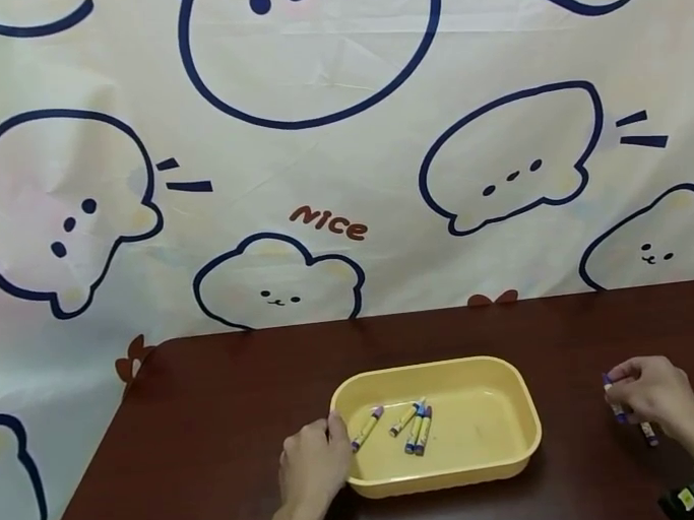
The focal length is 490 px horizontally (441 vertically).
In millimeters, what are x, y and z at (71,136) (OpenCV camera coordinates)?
(-317, -162, 618)

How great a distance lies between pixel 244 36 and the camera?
52.4 centimetres

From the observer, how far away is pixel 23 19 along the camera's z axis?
1.756ft

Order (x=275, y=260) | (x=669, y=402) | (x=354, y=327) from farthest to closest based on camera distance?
(x=354, y=327), (x=275, y=260), (x=669, y=402)

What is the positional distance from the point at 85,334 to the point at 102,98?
32.1cm

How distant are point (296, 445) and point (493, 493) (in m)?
0.228

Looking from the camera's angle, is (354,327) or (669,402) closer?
(669,402)

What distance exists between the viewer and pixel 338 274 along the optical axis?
74.0 centimetres

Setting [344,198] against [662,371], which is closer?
[662,371]

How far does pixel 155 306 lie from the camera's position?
2.603 ft

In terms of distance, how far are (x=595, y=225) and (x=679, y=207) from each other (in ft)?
0.427

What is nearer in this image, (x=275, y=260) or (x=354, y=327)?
(x=275, y=260)

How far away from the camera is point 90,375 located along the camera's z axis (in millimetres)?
682

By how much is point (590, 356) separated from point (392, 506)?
367 millimetres

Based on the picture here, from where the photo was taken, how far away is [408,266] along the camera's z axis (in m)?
0.749

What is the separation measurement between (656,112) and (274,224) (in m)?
0.543

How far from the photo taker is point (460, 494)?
1.783ft

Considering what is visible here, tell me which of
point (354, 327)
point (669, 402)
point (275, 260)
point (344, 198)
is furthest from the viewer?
point (354, 327)

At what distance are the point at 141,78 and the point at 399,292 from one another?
1.559ft

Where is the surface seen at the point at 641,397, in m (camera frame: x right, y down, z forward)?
(0.301, 0.158, 0.463)

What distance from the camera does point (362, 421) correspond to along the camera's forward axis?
639 mm

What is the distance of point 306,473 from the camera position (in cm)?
51.1

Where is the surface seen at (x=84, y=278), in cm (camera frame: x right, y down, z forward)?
(-32.2, 2.5, 66.2)
